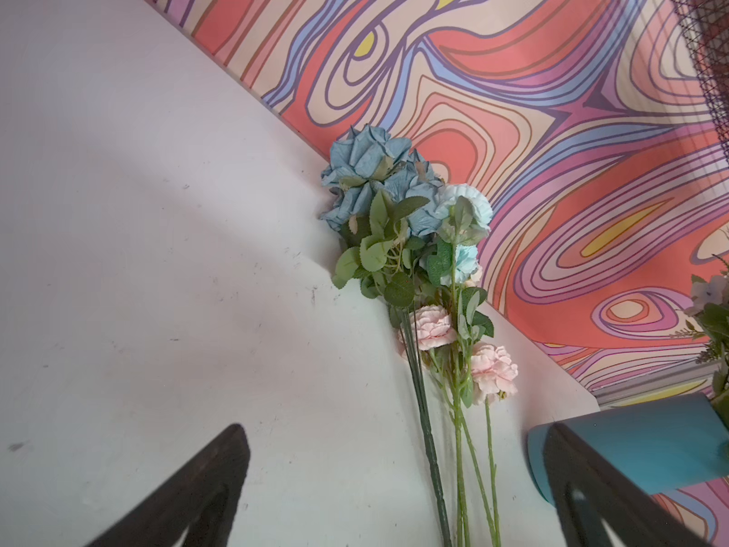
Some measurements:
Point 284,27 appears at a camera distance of 0.382 m.
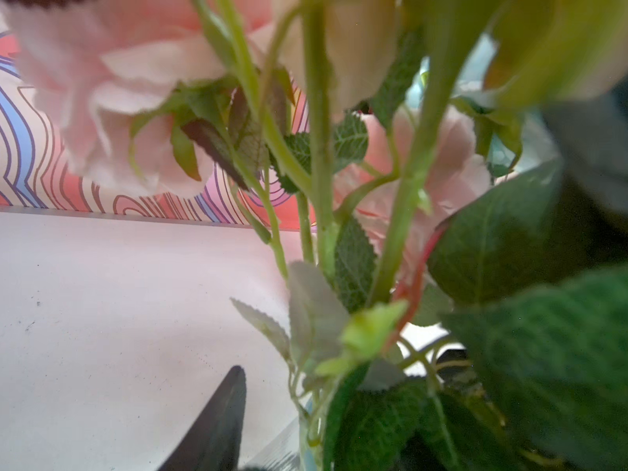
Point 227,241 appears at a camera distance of 0.539 m.
